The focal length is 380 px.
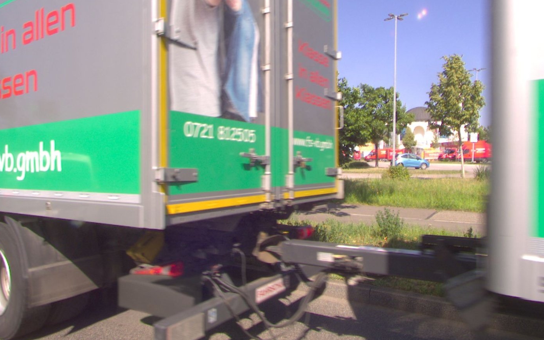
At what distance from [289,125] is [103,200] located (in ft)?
4.92

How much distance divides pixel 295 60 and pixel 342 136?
1016 mm

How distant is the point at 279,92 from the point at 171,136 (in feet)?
3.85

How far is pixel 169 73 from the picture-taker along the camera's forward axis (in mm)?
1944

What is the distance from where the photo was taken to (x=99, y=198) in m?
2.40

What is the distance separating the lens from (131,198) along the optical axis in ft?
7.15

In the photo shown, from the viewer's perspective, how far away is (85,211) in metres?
6.95

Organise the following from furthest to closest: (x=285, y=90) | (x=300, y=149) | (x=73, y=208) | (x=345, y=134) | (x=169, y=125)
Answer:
(x=73, y=208), (x=345, y=134), (x=300, y=149), (x=285, y=90), (x=169, y=125)

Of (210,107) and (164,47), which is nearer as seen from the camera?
(164,47)

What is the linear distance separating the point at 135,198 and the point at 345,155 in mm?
2384

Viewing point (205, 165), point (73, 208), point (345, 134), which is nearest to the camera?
point (205, 165)

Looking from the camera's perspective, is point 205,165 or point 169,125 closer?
point 169,125

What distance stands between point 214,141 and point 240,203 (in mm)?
483

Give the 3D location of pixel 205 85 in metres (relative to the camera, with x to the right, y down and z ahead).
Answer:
(-0.40, -0.49, 2.28)

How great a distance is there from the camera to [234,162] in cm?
251

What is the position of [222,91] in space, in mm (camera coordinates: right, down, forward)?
(-312, -482, 2425)

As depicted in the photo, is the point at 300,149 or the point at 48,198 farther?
the point at 300,149

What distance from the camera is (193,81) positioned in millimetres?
2190

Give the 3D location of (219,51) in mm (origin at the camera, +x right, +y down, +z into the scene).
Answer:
(-329, -718, 2390)

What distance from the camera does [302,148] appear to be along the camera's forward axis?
10.6 feet

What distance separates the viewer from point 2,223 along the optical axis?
355 centimetres

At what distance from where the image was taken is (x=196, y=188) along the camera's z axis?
7.27ft

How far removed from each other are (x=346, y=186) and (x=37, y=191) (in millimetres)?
2812
